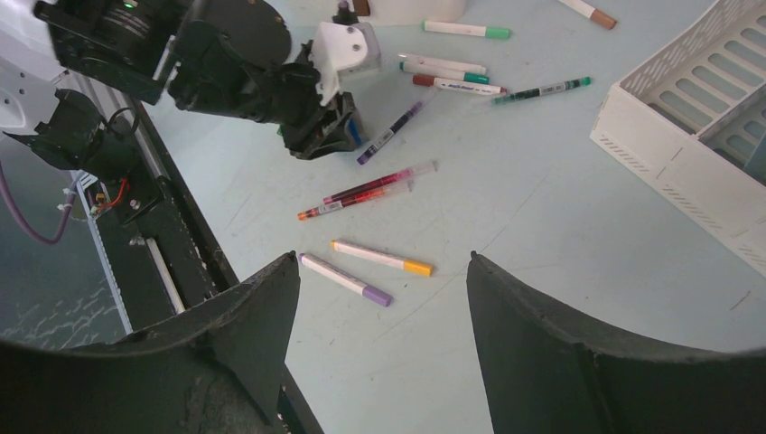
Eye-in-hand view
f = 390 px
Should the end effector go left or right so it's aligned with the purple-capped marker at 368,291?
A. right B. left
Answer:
B.
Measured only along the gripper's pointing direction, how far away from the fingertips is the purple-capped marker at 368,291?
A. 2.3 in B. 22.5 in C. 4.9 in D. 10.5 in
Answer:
C.
